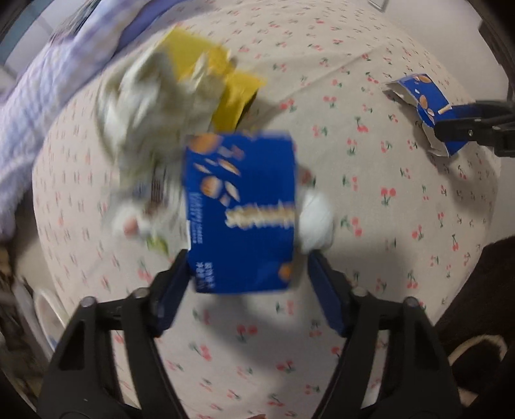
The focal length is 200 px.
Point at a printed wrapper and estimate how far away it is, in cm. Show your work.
Location: (238, 179)
Edges: (186, 214), (295, 212)
Apparent size = sqrt((295 - 186)**2 + (214 - 212)**2) = 109 px
Physical size ~ 6.0 cm
Depth = focal length * physical size / apparent size = 200 * 6.0 / 109 = 11.0 cm
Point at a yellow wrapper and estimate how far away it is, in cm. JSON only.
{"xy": [183, 47], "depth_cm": 11.8}
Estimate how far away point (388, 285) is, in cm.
11.9
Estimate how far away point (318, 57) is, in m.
0.173
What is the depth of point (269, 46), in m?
0.181
